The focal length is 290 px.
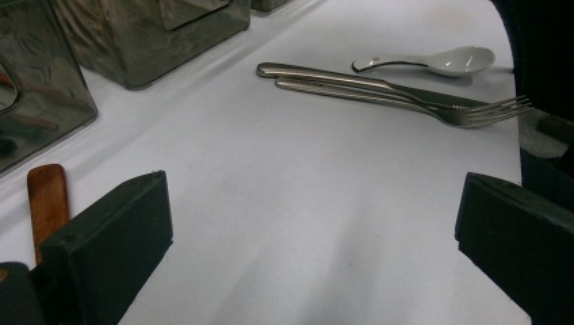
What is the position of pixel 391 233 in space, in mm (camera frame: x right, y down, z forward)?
(57, 39, 160)

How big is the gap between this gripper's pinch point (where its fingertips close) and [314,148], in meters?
0.09

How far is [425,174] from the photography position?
0.635 ft

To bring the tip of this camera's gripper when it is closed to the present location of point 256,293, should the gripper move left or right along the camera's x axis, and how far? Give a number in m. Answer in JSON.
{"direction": "left", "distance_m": 0.023}

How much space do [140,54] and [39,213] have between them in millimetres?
119

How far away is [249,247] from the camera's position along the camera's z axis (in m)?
0.14

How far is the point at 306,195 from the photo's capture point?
17.1 cm

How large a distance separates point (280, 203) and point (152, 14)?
15.2 cm

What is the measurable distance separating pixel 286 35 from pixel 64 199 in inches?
9.61

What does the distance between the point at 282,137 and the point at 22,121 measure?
0.14 metres

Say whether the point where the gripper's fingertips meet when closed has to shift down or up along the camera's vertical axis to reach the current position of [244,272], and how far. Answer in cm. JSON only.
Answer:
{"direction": "down", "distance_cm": 4.4}

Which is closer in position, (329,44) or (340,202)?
(340,202)

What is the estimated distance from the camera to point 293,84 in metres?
0.24

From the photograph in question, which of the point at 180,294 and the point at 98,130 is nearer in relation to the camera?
the point at 180,294

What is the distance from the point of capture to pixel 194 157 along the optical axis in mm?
179

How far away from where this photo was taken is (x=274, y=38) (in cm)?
29.5

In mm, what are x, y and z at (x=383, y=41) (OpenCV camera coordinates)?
(107, -135, 324)

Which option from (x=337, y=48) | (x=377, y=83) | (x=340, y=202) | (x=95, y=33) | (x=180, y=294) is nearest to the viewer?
(x=180, y=294)

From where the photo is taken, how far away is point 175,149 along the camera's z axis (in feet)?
0.59

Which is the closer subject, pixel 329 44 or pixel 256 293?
pixel 256 293

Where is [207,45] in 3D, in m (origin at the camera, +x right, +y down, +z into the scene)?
(-0.069, -0.102, 0.254)

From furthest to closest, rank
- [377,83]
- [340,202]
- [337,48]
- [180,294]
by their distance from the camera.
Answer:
[337,48] → [377,83] → [340,202] → [180,294]

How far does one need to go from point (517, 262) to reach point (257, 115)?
0.17 m

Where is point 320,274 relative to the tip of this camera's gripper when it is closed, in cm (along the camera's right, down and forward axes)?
(0.6, 4.6, 2.7)

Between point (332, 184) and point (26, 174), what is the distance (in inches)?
6.68

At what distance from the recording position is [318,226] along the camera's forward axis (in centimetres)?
15.7

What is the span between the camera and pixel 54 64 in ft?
0.51
